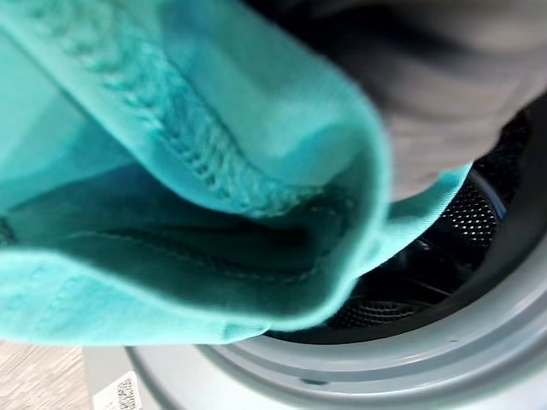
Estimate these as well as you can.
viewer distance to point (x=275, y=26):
57mm
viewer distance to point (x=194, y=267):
70mm
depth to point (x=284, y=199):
70mm
